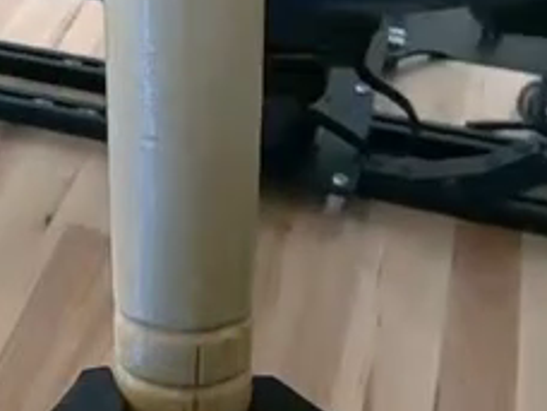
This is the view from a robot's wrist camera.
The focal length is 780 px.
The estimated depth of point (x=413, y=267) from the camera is 0.543 m.
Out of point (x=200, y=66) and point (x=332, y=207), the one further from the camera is point (x=332, y=207).
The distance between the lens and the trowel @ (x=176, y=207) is 0.083 m.
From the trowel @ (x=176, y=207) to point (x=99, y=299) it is 0.423 m.
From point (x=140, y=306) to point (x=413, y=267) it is 0.468 m.
